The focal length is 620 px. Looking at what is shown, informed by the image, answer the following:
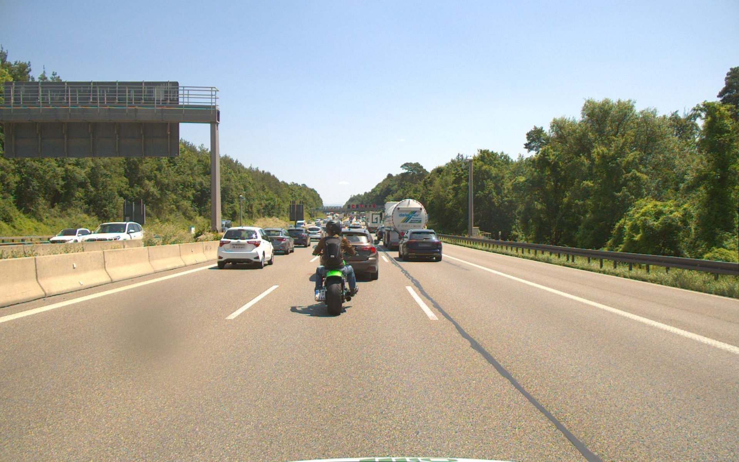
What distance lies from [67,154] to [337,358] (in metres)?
32.3

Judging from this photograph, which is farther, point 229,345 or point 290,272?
point 290,272

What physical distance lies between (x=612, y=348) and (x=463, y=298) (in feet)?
19.1

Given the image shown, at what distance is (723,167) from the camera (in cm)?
3596

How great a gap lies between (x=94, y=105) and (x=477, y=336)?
31.4 metres

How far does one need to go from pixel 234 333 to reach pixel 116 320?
2.53 m

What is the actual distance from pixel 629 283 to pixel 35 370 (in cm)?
1567

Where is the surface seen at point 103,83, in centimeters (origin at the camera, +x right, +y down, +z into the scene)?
(-1516, -765, 3468)

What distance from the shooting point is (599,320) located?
10.6 meters

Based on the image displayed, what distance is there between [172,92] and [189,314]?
2667cm

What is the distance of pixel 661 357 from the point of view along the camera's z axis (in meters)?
7.52

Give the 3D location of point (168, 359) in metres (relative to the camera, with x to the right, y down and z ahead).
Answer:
(-2.39, 1.45, 7.17)

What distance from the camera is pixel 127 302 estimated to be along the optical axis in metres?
12.6

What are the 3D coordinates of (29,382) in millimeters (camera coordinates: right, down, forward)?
(-3405, 1453, 6123)

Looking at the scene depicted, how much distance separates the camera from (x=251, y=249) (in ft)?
73.5

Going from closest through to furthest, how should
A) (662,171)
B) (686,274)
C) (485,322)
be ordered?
(485,322), (686,274), (662,171)

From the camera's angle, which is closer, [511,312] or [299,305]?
[511,312]

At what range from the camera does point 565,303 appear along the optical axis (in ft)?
42.3

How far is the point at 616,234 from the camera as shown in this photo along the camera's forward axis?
4277cm

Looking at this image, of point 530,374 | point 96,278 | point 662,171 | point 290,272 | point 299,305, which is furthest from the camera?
point 662,171

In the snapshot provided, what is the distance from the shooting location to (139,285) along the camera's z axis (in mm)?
16244

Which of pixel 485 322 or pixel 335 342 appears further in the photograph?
pixel 485 322

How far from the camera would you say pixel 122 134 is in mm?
34690
